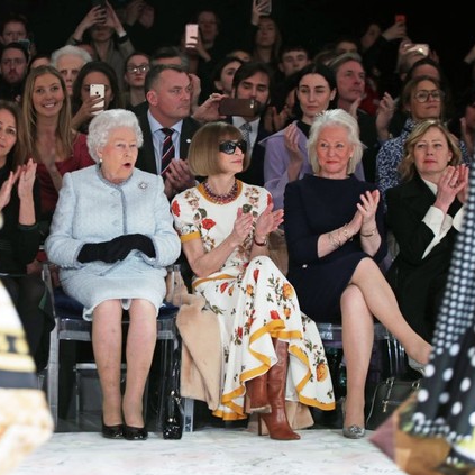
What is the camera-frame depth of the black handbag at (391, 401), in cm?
1093.0
